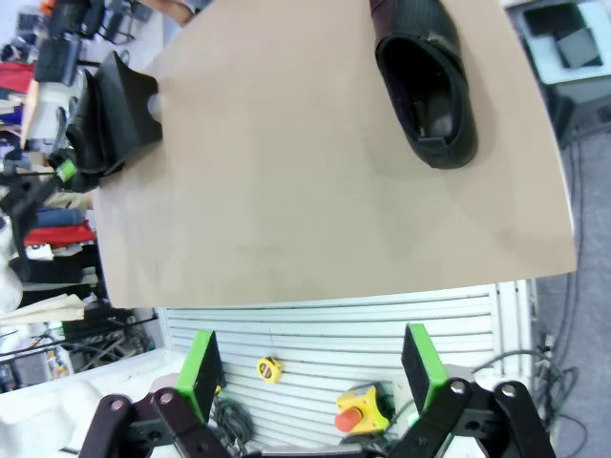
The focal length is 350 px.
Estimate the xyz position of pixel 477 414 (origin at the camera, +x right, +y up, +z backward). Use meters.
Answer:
(0.054, -0.055, -0.089)

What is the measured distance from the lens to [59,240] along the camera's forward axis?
62.69 inches

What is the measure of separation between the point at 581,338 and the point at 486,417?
1278mm

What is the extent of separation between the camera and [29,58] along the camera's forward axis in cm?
263.1

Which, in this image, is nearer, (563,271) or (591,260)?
(563,271)

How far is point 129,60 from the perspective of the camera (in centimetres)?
264.5

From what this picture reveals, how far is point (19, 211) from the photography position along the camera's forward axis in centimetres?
46.6

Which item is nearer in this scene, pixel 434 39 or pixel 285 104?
pixel 434 39

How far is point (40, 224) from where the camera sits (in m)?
1.51

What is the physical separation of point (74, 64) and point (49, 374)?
10.649ft

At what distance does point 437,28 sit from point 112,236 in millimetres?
980

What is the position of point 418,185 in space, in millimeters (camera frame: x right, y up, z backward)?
(133, 60, -389)

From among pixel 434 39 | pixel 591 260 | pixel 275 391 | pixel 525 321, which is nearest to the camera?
pixel 434 39

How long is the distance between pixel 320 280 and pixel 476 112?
304 mm

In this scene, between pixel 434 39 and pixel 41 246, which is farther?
pixel 41 246

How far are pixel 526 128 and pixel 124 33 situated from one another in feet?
11.38

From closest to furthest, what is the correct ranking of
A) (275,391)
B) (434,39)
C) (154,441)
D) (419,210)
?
(154,441), (434,39), (419,210), (275,391)

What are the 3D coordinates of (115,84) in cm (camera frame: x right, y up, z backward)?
(-41.8, 33.8, -63.7)

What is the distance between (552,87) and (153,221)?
101.6 cm

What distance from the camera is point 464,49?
1.077 ft

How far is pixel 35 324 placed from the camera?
7.196ft

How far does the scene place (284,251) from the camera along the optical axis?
526 millimetres

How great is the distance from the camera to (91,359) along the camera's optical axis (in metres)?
3.10
